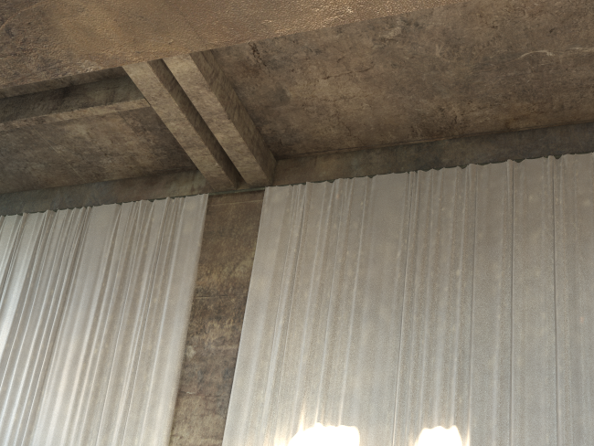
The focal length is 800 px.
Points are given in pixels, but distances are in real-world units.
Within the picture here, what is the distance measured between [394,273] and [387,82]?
2859mm

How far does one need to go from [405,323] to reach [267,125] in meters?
4.20

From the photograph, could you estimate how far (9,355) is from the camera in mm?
13861

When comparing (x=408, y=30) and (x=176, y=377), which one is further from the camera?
(x=176, y=377)

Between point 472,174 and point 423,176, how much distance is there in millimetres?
760

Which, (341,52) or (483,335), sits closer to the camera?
(483,335)

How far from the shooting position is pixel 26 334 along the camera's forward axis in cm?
1403

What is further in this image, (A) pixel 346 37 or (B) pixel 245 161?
(B) pixel 245 161

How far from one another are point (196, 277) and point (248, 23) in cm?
986

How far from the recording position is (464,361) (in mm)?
11128

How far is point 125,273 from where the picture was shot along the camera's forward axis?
14.1m

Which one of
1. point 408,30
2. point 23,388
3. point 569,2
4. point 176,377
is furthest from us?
point 23,388

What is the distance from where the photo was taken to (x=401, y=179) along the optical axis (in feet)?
42.9

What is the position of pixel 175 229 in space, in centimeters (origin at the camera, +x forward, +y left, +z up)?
(1417, 214, -13)

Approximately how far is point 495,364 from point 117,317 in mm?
6392

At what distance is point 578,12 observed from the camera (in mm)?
10900

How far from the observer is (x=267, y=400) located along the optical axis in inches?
462

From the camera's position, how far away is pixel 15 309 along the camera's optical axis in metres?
14.4

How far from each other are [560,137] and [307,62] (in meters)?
4.04

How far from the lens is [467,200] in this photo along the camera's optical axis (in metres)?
12.5

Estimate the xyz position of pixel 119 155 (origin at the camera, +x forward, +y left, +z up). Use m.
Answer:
(14.85, 3.27, 1.22)

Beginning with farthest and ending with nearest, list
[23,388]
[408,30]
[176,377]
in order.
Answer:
[23,388]
[176,377]
[408,30]

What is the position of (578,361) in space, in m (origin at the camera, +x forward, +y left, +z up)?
(10.56, -3.69, -1.82)
